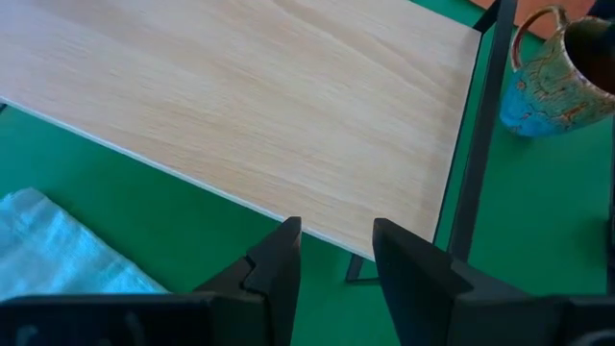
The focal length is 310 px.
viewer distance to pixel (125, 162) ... 13.1 inches
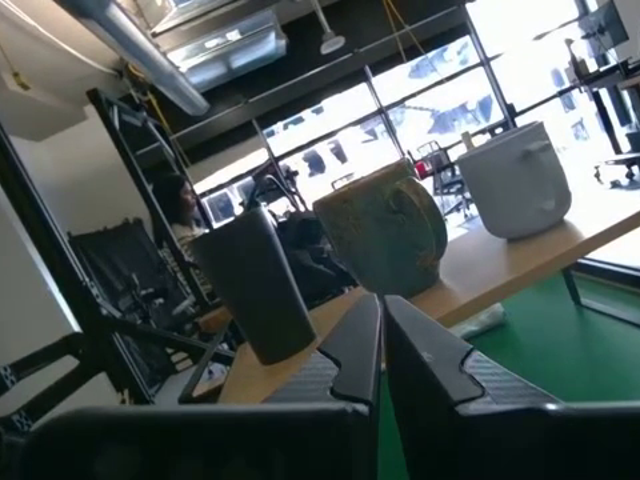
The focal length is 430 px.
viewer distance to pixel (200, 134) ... 161.8 inches
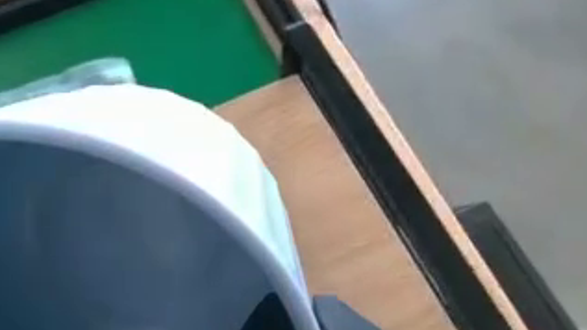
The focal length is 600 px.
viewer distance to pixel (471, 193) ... 47.2 inches
